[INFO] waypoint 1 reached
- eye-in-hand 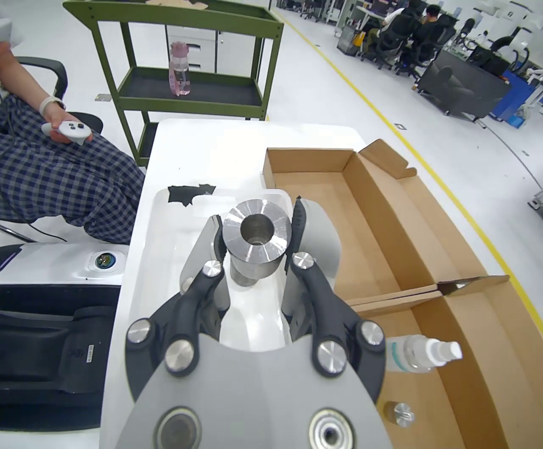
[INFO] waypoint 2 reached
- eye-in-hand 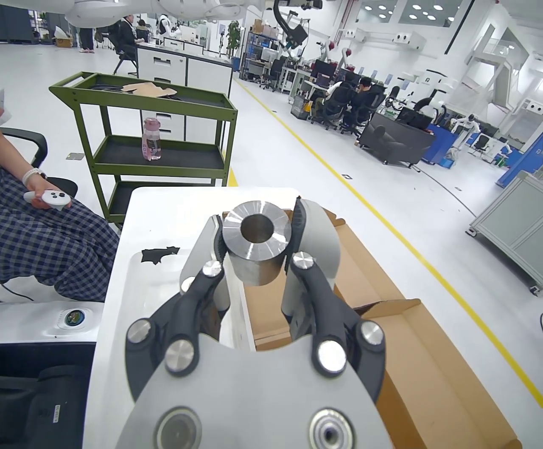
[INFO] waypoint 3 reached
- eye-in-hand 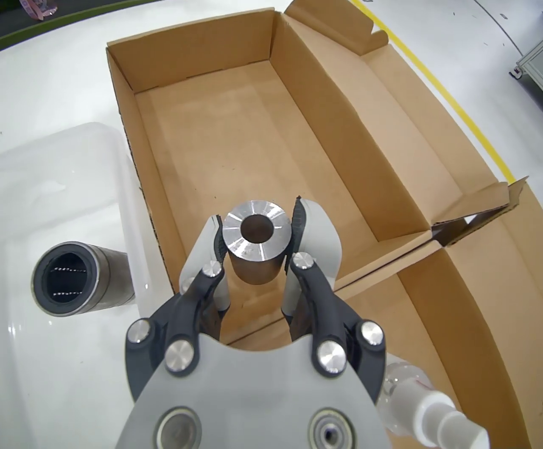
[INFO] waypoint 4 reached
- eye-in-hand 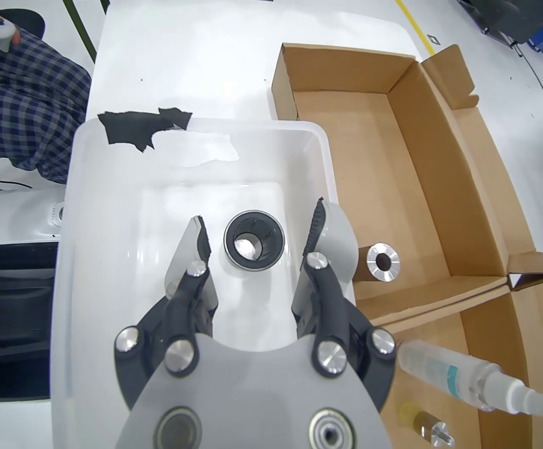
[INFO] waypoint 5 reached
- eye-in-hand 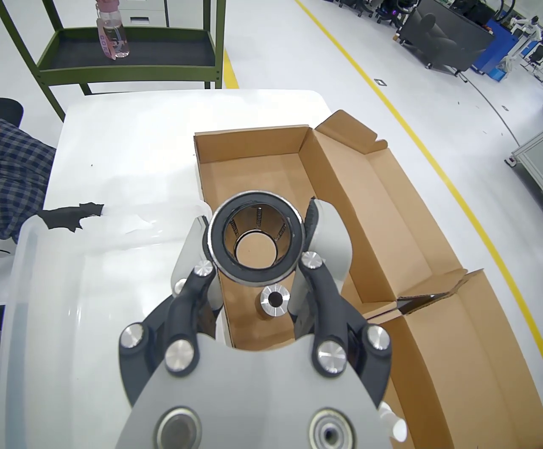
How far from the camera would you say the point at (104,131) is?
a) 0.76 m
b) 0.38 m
b
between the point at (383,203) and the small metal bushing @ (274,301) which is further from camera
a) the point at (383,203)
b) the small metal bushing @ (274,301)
a
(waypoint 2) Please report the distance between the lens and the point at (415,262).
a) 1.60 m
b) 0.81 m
a
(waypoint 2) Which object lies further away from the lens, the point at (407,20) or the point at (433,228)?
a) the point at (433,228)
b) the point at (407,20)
b
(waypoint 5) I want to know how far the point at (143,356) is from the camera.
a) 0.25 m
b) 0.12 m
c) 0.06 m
c
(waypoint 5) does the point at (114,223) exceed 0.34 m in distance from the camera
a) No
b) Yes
a
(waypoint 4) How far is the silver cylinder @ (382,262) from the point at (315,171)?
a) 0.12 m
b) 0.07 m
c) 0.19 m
a
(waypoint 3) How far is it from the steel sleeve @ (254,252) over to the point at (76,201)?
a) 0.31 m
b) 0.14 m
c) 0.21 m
c
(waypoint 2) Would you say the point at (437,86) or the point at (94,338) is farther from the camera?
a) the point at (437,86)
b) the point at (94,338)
a
